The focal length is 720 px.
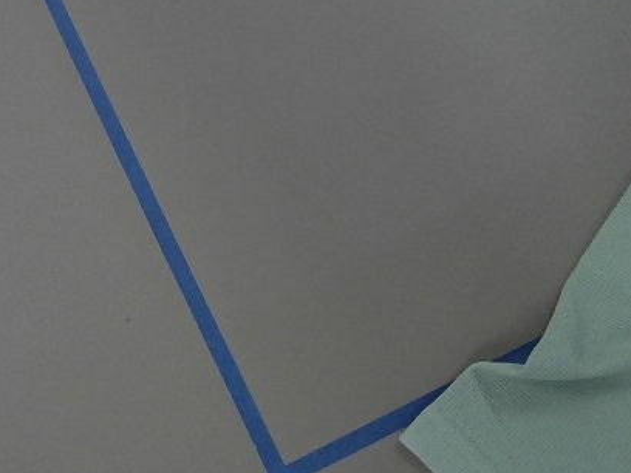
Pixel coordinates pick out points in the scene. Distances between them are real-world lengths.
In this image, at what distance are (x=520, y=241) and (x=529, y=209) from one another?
0.019m

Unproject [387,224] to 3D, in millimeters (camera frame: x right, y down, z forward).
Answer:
(39, -6, 402)

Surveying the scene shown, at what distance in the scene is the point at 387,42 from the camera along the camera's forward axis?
0.425m

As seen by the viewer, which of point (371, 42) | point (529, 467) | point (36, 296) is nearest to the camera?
point (529, 467)

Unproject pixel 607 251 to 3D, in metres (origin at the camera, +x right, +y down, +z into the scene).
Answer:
(0.152, 0.008, 0.394)

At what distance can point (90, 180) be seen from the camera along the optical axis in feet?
1.355

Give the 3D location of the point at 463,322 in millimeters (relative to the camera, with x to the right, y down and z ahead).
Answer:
(77, 45, 389)

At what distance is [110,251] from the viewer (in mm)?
403

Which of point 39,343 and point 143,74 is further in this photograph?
point 143,74

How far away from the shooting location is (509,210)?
40.1 cm

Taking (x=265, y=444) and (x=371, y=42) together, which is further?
(x=371, y=42)

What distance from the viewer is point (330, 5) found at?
43.2cm

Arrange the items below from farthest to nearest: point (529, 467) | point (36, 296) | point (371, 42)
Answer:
point (371, 42), point (36, 296), point (529, 467)

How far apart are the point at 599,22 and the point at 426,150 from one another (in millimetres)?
123

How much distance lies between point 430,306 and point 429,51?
148mm

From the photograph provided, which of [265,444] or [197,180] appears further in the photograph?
[197,180]

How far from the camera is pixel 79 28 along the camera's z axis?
1.427 ft

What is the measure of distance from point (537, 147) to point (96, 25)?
0.270 m

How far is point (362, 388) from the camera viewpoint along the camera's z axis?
0.383 m

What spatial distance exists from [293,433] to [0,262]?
194 mm

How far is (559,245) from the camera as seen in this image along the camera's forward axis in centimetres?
39.7

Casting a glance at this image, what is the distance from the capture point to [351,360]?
0.386m

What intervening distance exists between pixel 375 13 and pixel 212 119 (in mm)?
115
